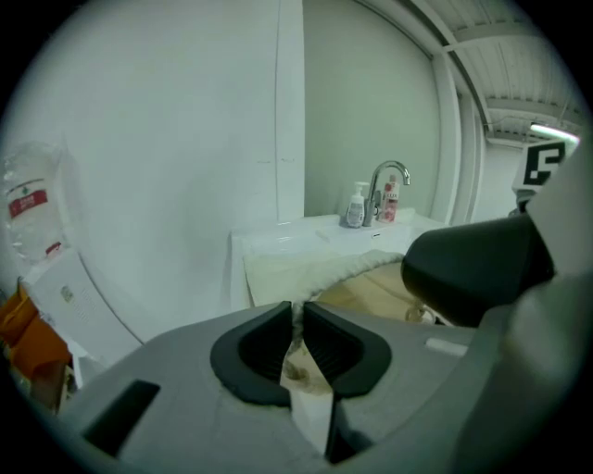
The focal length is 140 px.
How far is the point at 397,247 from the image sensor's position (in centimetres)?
57.2

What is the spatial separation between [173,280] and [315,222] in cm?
57.8

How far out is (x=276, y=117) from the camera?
1.133ft

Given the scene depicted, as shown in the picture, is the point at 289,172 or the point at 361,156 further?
the point at 361,156

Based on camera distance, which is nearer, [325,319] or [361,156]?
[325,319]

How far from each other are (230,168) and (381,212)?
24.17 inches

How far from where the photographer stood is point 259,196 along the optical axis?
41.8 cm

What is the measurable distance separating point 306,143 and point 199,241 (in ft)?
1.886

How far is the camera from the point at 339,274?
0.121 metres

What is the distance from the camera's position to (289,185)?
43.6 centimetres

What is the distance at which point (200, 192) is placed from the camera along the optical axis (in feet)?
1.171

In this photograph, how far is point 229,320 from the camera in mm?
69

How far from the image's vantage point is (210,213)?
0.387 m

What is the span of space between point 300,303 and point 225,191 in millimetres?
397

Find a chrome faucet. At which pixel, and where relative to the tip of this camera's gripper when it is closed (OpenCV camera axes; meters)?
[372,193], offset (0.285, -0.216, 0.380)

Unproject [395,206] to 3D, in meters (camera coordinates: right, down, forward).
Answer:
(0.438, -0.126, 0.544)

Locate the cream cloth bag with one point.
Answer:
[306,271]

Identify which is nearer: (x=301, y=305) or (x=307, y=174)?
(x=301, y=305)

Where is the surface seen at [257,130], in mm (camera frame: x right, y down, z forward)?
(-116, -305, 346)
